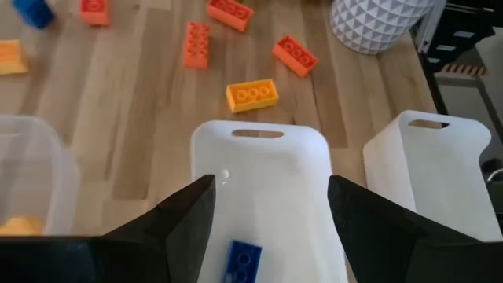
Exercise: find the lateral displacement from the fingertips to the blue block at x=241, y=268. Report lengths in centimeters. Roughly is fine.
Left: 2 cm

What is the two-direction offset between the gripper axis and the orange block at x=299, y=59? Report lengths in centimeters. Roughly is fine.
Right: 6 cm, up: 4 cm

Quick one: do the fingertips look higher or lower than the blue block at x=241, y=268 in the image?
Higher

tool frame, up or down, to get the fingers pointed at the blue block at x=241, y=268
Down

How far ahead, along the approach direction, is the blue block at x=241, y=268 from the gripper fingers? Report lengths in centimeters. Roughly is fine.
10 cm

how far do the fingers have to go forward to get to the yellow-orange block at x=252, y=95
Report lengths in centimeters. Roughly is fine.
25 cm

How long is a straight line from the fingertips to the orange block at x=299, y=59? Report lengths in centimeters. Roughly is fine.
31 cm

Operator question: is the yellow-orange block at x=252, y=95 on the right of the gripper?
Nope

